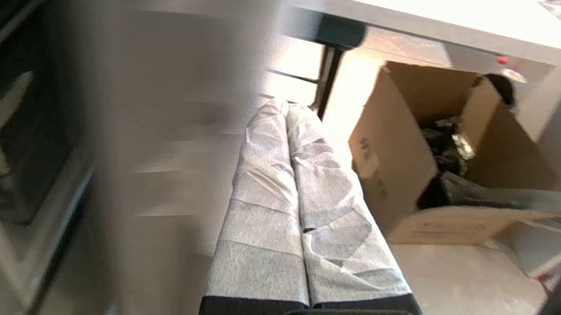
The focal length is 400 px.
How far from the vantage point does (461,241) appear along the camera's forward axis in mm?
1353

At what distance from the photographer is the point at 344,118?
1783 mm

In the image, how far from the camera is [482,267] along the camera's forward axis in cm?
133.9

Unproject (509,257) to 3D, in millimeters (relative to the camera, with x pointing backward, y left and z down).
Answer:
(-1363, -729, 321)

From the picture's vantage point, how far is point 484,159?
4.505 feet

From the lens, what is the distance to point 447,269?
1306 mm

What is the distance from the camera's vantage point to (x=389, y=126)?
134.1cm

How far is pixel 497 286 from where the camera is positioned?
1.309 m

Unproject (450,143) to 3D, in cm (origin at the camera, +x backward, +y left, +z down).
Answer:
(-144.6, -58.5, -4.9)

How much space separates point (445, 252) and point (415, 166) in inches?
13.74

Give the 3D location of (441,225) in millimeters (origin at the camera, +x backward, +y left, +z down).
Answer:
(-1247, -473, 202)

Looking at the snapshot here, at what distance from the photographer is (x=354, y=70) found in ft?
6.613

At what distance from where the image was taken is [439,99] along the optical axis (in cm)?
146.0
